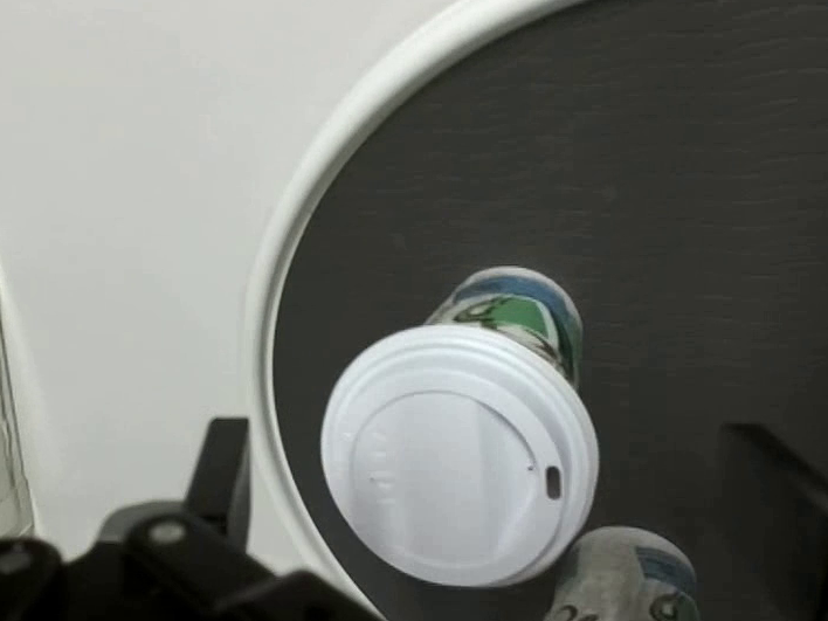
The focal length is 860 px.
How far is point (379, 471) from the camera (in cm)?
27.9
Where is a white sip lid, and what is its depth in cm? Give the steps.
Location: (459, 435)
Edges: (322, 445), (597, 465)
Size in pixels = √((597 - 322)² + (465 - 445)²) = 276 px
Physical size ≈ 8.8 cm
Depth = focal length · physical size / size in pixels = 860 · 8.8 / 276 = 27.4 cm
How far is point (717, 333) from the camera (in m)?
0.345
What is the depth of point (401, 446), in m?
0.273
